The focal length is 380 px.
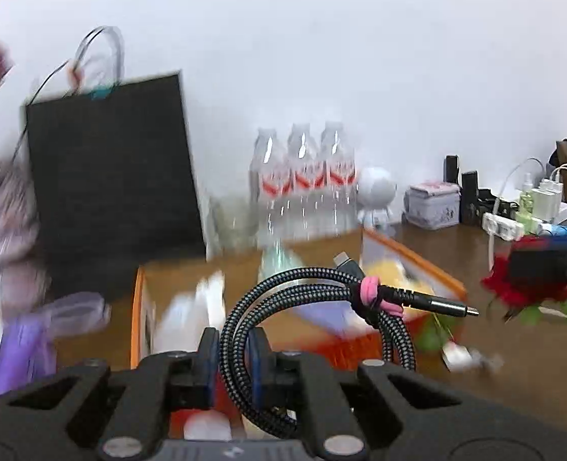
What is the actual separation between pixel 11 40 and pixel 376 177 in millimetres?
721

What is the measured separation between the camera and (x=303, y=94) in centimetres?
67.5

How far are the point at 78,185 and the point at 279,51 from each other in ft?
1.377

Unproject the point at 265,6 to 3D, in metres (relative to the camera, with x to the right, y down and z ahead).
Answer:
(-0.021, -0.409, 0.605)

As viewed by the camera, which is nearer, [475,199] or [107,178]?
[107,178]

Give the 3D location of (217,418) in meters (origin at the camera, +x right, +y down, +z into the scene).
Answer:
(-0.054, 0.163, 0.296)

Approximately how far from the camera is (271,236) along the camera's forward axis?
0.697 meters

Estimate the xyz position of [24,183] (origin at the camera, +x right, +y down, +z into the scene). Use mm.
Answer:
(-409, -79, 498)

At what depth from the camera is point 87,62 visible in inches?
21.11

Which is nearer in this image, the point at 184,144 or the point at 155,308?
the point at 155,308

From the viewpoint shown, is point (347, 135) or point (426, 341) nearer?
point (426, 341)

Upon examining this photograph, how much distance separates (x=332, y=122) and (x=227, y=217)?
0.879ft

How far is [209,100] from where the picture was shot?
2.058ft

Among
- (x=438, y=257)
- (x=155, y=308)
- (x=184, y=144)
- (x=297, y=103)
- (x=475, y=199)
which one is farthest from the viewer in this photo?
(x=475, y=199)

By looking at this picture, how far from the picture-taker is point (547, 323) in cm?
39.4

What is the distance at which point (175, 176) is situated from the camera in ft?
1.762

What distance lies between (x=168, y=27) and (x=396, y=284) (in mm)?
544

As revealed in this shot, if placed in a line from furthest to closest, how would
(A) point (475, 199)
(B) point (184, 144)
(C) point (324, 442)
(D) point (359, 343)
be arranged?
(A) point (475, 199), (B) point (184, 144), (D) point (359, 343), (C) point (324, 442)

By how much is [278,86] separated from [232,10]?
16.5 centimetres

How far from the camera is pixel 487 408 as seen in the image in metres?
0.067

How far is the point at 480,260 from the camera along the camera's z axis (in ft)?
1.932

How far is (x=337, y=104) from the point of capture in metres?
0.701

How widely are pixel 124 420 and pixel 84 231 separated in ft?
1.714
